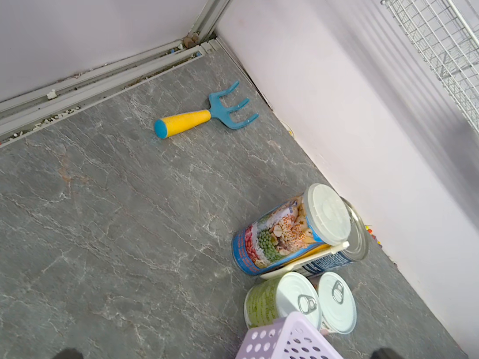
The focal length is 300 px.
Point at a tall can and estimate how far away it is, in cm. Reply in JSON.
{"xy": [311, 222], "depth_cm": 31.3}
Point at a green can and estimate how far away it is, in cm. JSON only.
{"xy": [287, 293], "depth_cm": 36.5}
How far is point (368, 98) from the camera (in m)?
0.554
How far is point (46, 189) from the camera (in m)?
0.305
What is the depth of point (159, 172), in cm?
39.3
